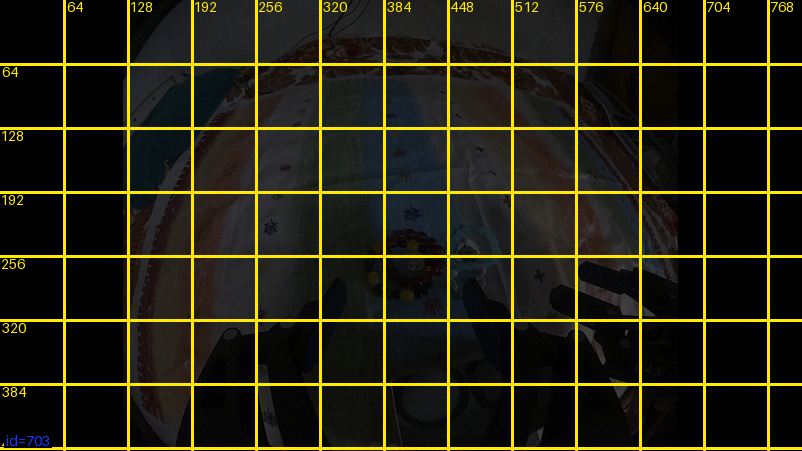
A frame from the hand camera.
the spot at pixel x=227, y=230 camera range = 228 millimetres.
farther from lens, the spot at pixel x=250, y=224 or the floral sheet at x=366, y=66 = The floral sheet at x=366, y=66.
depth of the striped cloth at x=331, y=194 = 278 millimetres.
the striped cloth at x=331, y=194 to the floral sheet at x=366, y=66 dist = 531 millimetres.
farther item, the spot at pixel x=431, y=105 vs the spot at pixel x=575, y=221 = The spot at pixel x=431, y=105.
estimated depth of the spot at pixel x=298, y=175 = 291 millimetres.
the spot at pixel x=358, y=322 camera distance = 195 millimetres.
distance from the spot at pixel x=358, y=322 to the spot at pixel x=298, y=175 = 231 millimetres.
